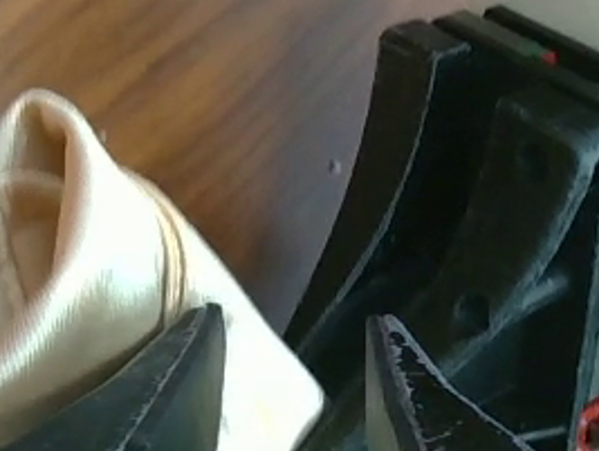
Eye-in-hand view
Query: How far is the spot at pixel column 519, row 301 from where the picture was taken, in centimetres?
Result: 16.7
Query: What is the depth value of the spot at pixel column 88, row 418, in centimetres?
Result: 9.7
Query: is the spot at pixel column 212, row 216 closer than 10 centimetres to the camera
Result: no
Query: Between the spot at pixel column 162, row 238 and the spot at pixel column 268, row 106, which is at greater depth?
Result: spot at pixel column 268, row 106
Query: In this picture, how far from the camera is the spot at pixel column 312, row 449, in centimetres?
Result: 18.4
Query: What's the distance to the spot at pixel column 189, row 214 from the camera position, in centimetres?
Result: 20.6
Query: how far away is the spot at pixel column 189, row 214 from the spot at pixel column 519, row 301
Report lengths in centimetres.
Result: 8.0
